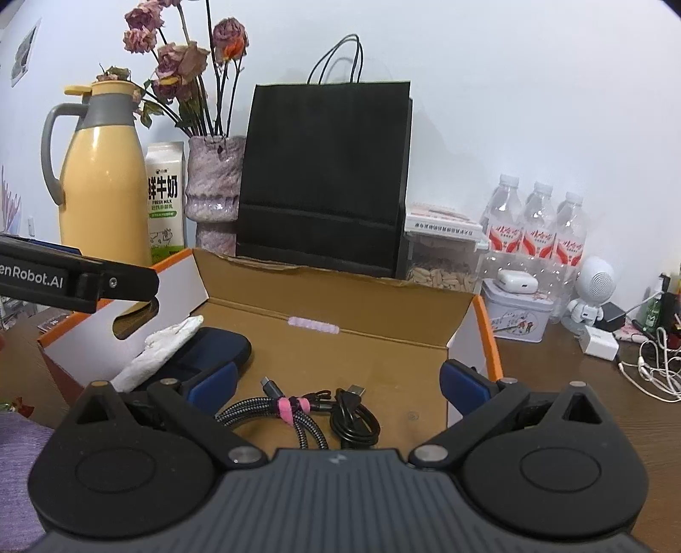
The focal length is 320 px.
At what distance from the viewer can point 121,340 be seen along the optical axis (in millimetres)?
246

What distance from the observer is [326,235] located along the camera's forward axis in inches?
17.85

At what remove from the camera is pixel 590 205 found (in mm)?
417

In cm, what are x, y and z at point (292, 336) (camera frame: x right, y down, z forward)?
(-5.0, 5.3, 32.6)

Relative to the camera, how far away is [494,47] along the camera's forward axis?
0.378 meters

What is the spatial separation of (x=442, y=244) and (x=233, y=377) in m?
0.334

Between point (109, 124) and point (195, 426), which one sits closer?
point (195, 426)

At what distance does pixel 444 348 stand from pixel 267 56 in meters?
0.588

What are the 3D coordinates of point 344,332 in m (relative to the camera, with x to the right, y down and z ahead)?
(0.004, 0.051, 0.337)

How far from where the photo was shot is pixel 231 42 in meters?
0.291

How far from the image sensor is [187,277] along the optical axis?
1.121ft

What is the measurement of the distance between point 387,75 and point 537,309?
440mm

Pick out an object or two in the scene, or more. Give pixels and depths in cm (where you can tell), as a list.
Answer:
- black paper bag (324, 178): 43.1 cm
- open cardboard box (341, 340): 32.4 cm
- bundled cables (298, 411)
- dark pouch (213, 349): 25.4 cm

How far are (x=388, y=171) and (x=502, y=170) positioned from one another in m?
0.216

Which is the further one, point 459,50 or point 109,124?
point 459,50

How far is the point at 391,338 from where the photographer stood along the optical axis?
1.073ft

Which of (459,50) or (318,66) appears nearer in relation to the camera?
(459,50)

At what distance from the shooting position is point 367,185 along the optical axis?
1.356 feet
